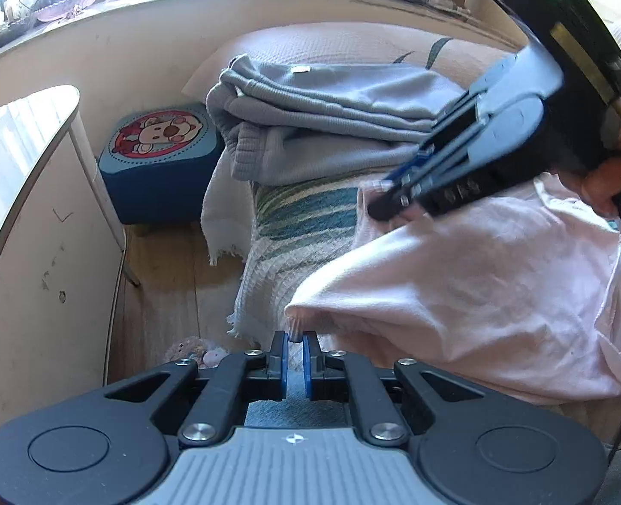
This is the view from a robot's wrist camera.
Question: Can you see whether the striped throw at (307,217) or the blue stool at (161,161) is farther from the camera?
Answer: blue stool

Question: Work out whether pixel (289,83) or pixel (471,476) is the more distant one.
Answer: pixel (289,83)

Question: Give the 3D distance separating the striped throw at (307,217) and the blue stool at (161,161). I need it in m.
Answer: 0.405

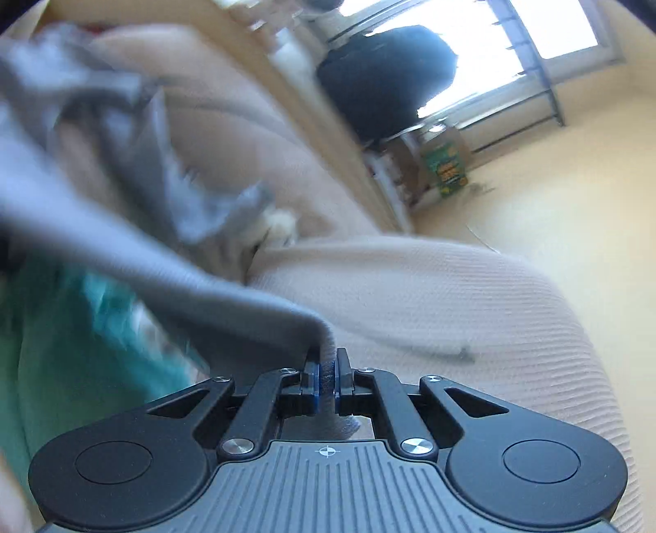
Question: Can you see whether pixel (515,118) or pixel (410,317) is farther from the camera?
Answer: pixel (515,118)

Question: Work out whether pixel (490,195) or pixel (299,113) is the more distant one.
Answer: pixel (490,195)

Question: Give the 3D distance separating pixel (410,317) and pixel (515,118). I need it in m.
Answer: 1.298

